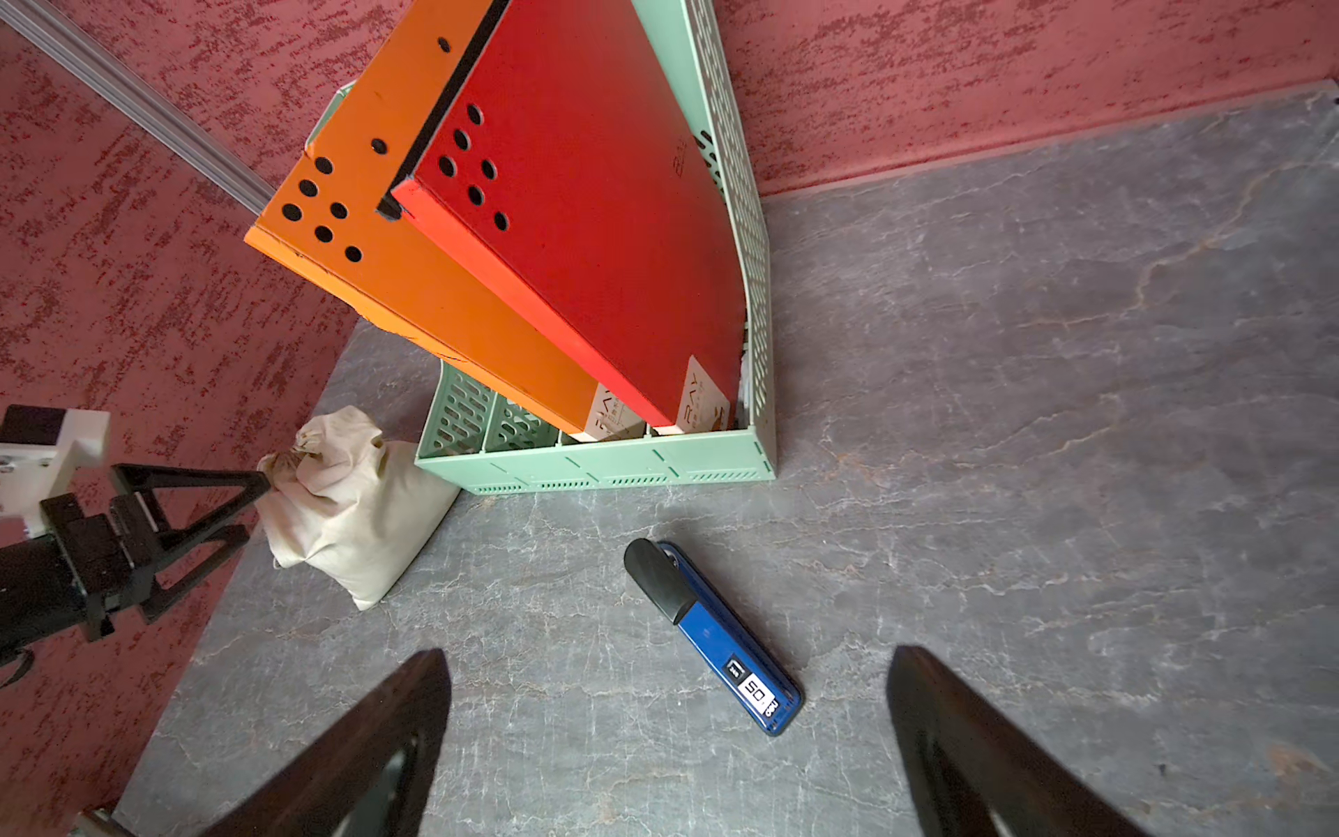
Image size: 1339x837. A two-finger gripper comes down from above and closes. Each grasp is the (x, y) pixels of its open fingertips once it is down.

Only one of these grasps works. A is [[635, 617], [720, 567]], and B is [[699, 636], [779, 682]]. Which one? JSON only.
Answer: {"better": "A", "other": "too_narrow"}

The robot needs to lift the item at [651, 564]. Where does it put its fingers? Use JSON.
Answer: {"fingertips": [[676, 668], [732, 579]]}

